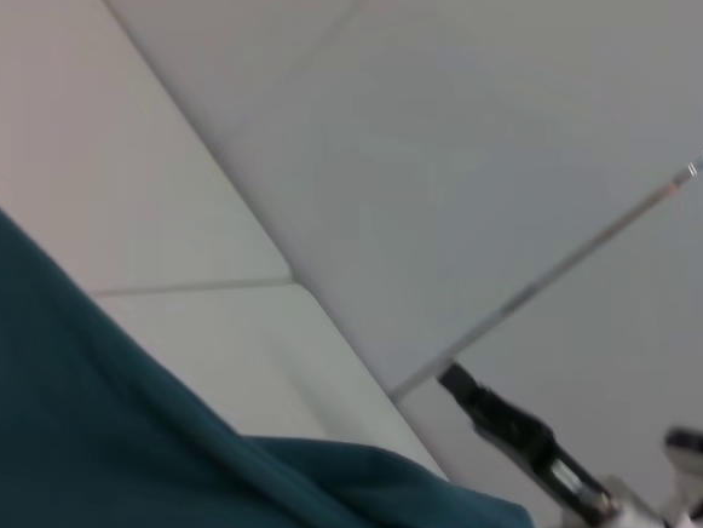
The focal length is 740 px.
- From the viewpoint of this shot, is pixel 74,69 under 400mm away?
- no
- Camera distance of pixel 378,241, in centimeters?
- ~83.0cm
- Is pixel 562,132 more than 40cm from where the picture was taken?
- yes
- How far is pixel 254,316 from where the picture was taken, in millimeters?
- ~719mm
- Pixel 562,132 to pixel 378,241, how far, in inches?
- ~8.9in
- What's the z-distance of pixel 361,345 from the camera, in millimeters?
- ~839mm
